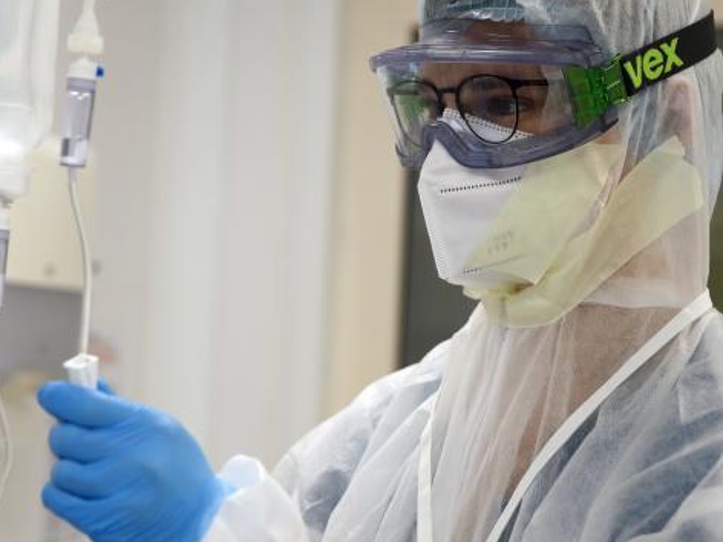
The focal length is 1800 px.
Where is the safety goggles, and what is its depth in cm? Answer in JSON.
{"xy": [518, 88], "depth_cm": 131.3}
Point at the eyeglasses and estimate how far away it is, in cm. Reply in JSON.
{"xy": [472, 104], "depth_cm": 133.3}
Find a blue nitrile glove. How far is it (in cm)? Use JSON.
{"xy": [129, 481], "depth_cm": 113.0}
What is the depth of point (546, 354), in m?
1.35
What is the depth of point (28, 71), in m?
1.19
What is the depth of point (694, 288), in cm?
132.6
